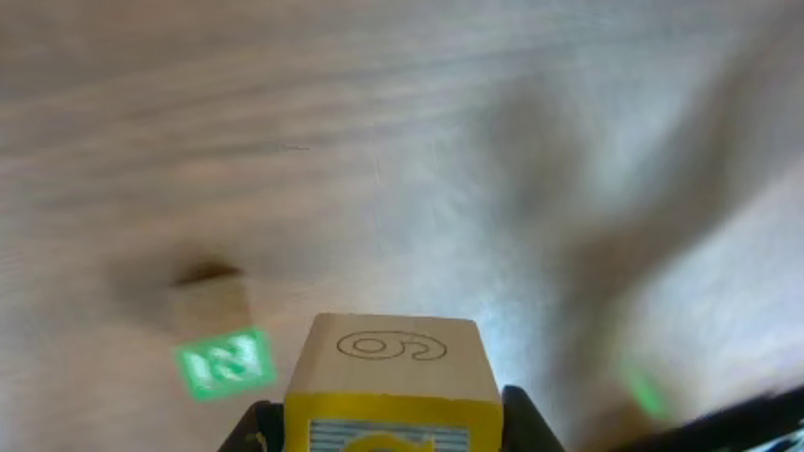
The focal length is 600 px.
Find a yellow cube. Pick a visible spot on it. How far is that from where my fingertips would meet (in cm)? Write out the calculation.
Where the fingertips would meet: at (369, 433), depth ≈ 9.5 cm
Yellow cube: at (392, 403), depth ≈ 7.8 cm
Ahead = object depth − fingertip depth = 7.8 − 9.5 = -1.7 cm
Right of the fingertips ≈ 0.3 cm
Down from the fingertips ≈ -1.0 cm
Distance = √(ahead² + right² + down²) = √((-1.7)² + 0.3² + (-1.0)²) = 2.0 cm
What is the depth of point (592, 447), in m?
0.423
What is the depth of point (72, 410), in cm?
24.2
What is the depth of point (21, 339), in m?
0.214
